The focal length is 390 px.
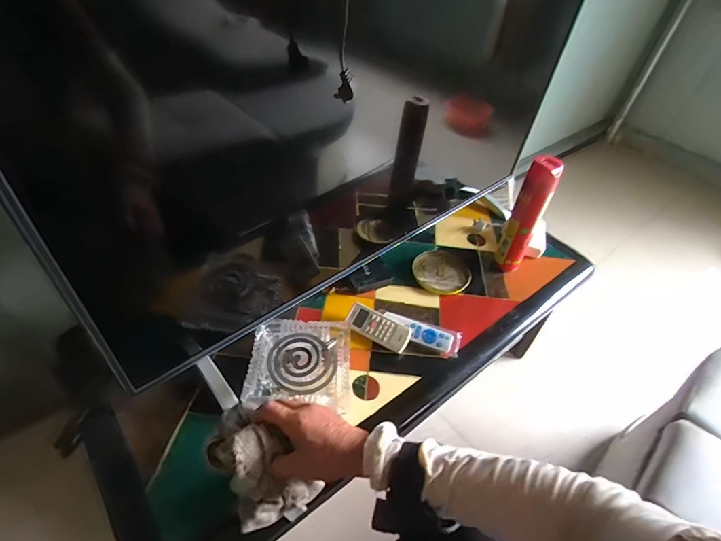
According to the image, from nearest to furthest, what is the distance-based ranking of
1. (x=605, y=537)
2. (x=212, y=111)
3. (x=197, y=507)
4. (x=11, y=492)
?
(x=605, y=537), (x=197, y=507), (x=11, y=492), (x=212, y=111)

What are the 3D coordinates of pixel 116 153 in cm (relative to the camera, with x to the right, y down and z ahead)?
(-50.7, -24.3, 81.9)

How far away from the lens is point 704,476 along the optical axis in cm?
70.6

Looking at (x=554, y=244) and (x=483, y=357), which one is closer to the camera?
(x=483, y=357)

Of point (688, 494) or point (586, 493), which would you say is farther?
point (688, 494)

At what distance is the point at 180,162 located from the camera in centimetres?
128.8

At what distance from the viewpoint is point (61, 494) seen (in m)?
0.99

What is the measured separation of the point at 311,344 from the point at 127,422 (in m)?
0.34

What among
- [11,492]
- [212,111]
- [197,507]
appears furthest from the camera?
[212,111]

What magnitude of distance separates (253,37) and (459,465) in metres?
2.19

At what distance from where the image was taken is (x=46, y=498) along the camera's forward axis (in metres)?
0.97

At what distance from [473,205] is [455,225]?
12.9 centimetres

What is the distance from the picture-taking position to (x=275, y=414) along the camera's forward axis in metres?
0.46

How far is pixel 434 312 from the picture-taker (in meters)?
0.88

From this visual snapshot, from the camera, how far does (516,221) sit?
91.8 cm

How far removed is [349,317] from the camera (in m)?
0.81

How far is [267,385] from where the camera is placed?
684 mm

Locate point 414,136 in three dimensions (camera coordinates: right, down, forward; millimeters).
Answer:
(144, -357, 1054)

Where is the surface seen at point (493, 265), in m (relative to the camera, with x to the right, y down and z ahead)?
(0.342, -0.013, 1.016)

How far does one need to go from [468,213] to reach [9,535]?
1.36m

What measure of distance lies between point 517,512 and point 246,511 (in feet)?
1.20

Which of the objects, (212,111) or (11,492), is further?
(212,111)

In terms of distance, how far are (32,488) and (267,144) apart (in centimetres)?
116.5
